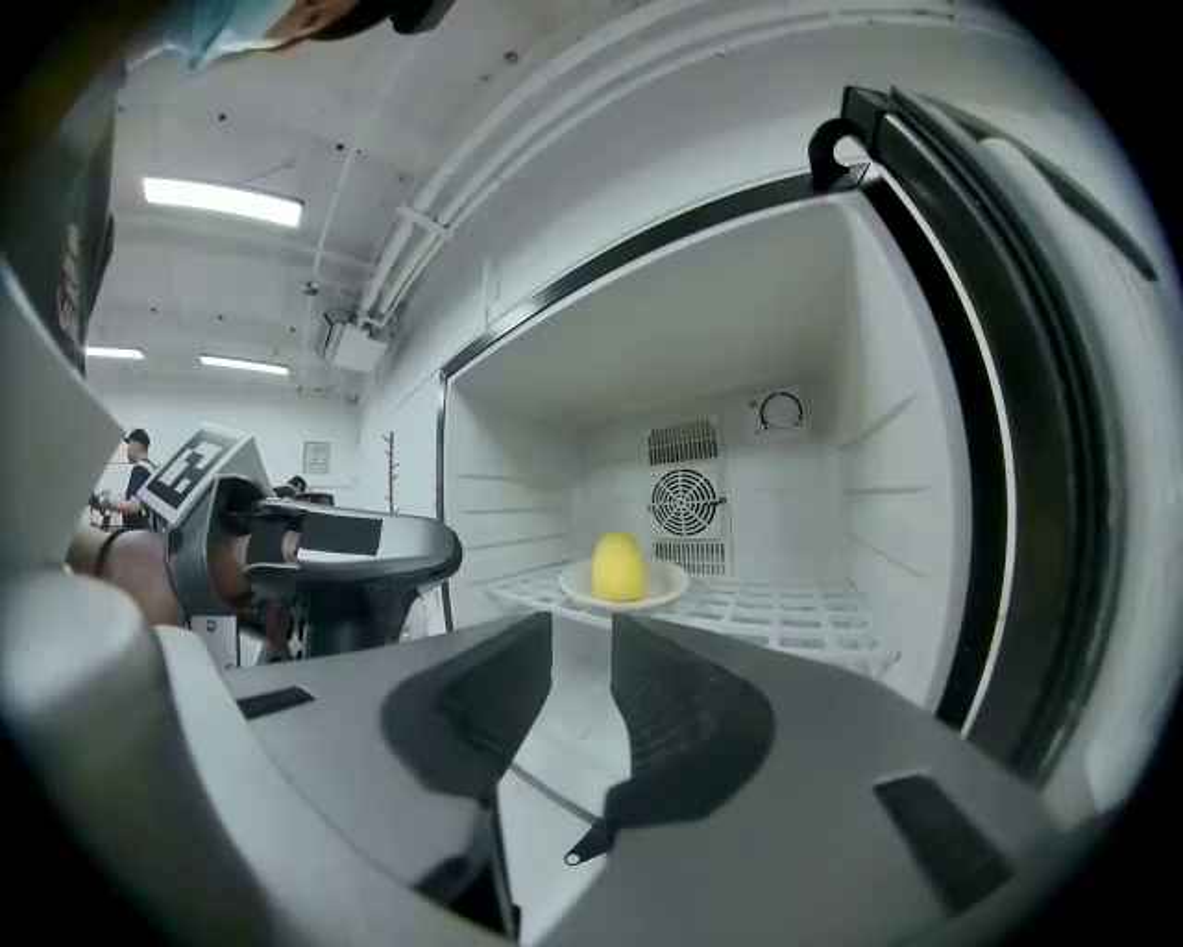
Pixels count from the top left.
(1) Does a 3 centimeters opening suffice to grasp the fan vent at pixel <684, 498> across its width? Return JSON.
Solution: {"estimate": false}
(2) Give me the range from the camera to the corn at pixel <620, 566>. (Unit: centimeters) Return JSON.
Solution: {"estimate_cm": 21.0}
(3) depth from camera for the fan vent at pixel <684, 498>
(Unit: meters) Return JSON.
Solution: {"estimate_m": 0.324}
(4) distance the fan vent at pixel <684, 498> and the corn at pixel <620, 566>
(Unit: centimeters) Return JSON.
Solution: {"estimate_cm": 15.5}
